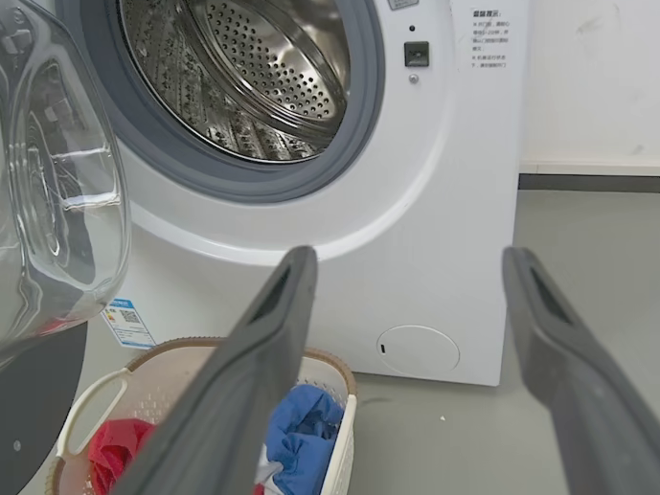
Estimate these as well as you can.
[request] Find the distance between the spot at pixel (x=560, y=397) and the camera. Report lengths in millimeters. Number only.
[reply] 79
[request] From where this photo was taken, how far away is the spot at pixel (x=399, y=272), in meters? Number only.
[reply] 0.560
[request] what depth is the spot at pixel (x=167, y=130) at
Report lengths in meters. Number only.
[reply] 0.615
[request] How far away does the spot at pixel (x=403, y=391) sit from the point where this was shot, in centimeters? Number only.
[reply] 70.5
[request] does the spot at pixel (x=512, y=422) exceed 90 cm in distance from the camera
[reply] No
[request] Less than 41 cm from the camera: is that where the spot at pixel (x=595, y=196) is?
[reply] No
